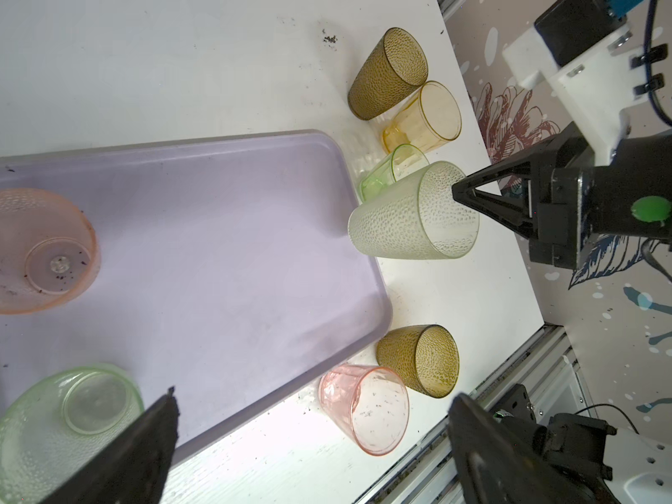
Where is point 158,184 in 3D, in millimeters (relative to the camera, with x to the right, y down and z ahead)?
(-180, -64, 271)

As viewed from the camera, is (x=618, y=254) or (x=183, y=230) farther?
(x=618, y=254)

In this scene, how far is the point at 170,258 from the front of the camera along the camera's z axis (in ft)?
0.877

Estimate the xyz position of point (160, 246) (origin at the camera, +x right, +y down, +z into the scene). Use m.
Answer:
(-0.173, -0.005, 0.264)

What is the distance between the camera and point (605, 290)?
582 mm

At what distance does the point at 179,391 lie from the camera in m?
0.255

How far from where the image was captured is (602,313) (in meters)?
0.598

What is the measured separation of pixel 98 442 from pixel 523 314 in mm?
670

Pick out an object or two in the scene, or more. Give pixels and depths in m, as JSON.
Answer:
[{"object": "pale green tumbler", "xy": [63, 427], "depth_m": 0.209}, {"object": "pink tumbler", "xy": [15, 251], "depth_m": 0.199}]

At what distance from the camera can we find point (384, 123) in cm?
46.9

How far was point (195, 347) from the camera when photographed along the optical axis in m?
0.268

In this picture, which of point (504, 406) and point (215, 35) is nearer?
point (215, 35)

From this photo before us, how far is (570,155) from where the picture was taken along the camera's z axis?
0.659 ft

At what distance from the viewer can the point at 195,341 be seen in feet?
0.879

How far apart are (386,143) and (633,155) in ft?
1.011

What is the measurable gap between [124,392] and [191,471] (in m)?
0.092

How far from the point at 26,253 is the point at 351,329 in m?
0.325
